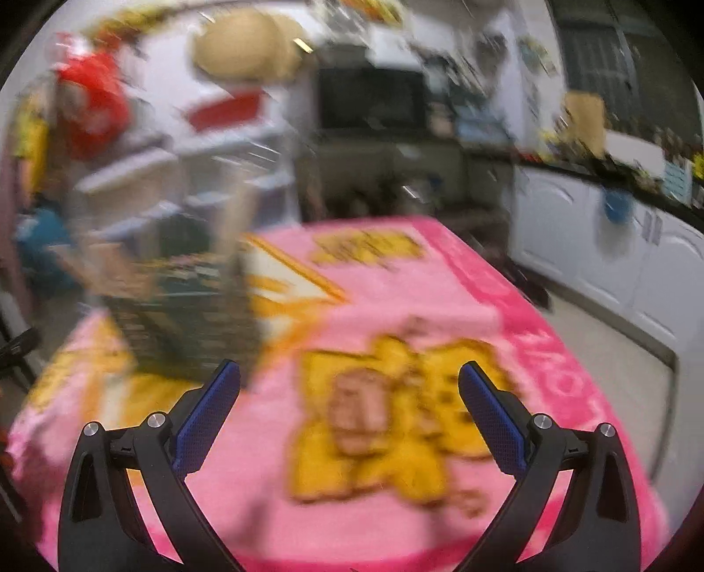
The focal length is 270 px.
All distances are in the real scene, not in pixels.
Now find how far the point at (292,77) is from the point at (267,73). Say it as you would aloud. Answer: Fifteen centimetres
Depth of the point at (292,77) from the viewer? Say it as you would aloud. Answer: Seventy-nine centimetres
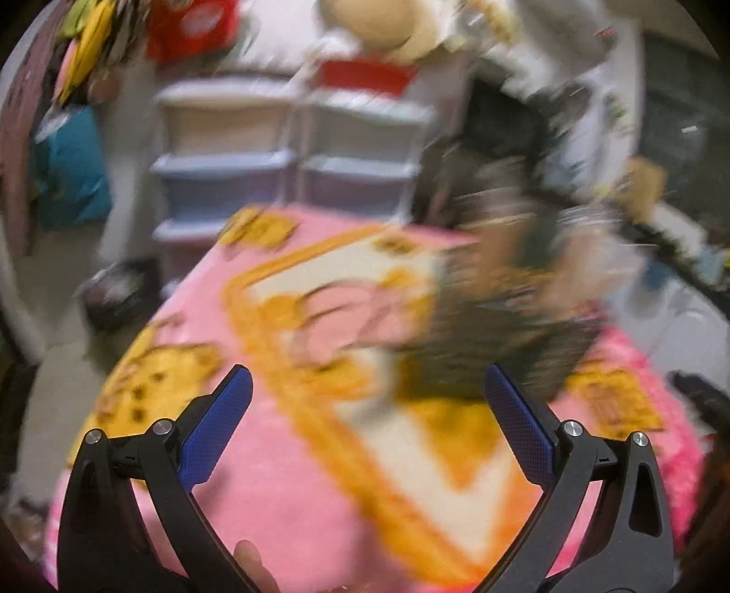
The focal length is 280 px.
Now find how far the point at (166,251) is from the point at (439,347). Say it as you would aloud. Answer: Seventy centimetres
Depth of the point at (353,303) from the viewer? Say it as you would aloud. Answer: Thirty-six centimetres
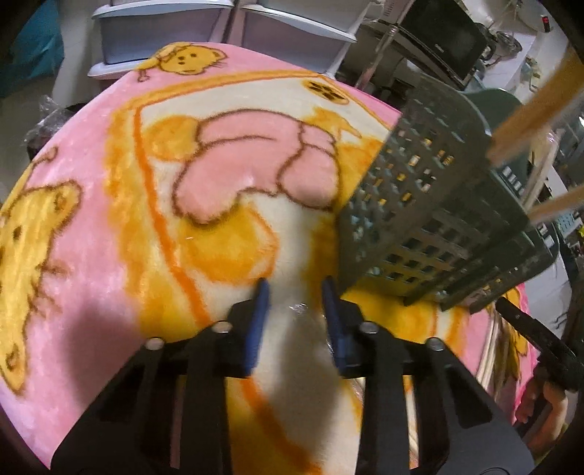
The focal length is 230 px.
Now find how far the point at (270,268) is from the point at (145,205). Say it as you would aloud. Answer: Nine centimetres
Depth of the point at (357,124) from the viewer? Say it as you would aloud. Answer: Thirty centimetres
